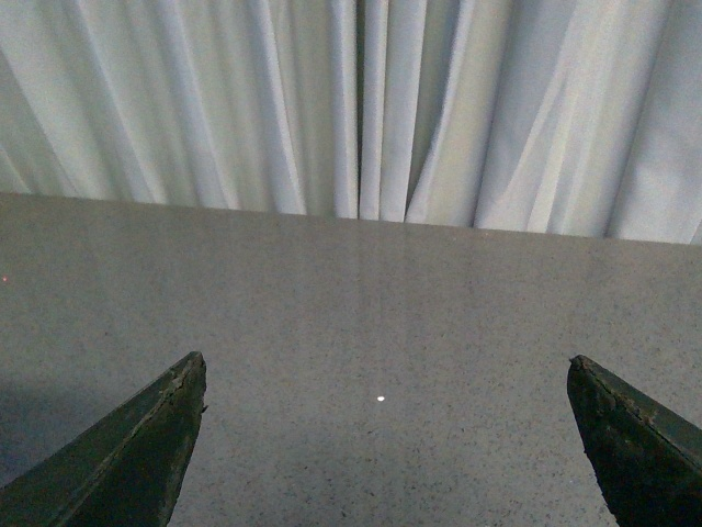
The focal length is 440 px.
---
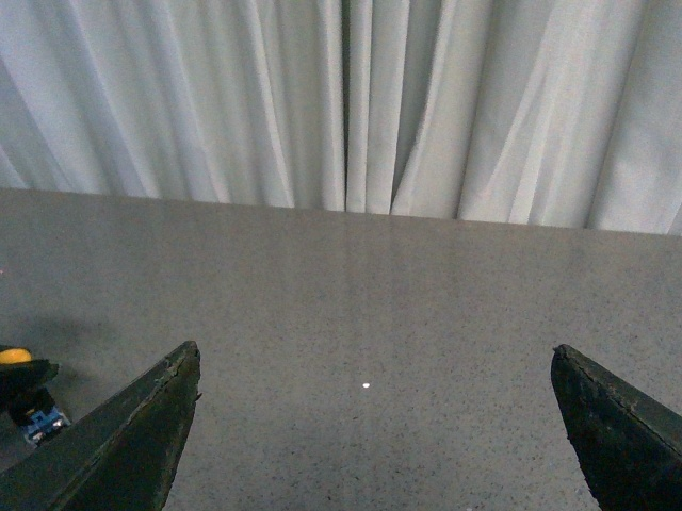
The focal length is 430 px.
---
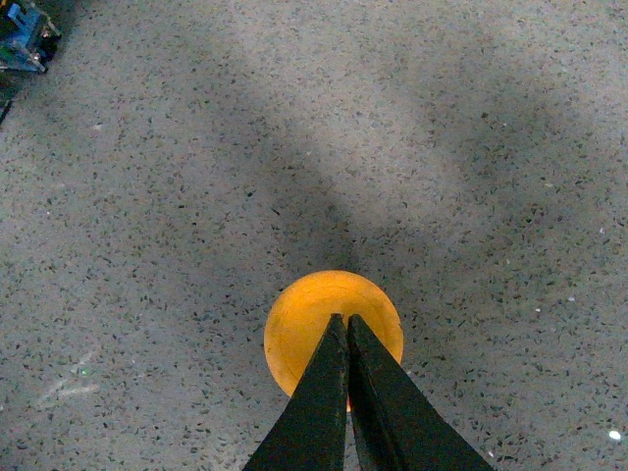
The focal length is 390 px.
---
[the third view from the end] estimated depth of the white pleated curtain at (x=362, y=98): 58.3 centimeters.
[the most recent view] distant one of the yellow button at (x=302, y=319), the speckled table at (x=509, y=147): The speckled table.
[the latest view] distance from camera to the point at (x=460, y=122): 18.6 centimeters.
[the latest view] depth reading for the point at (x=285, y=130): 19.2 centimeters.
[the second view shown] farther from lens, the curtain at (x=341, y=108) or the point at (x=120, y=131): The point at (x=120, y=131).
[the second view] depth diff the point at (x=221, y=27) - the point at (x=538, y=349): 17.9 centimeters.
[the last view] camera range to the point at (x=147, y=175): 19.1 centimeters.
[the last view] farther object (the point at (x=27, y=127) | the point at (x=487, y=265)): The point at (x=27, y=127).
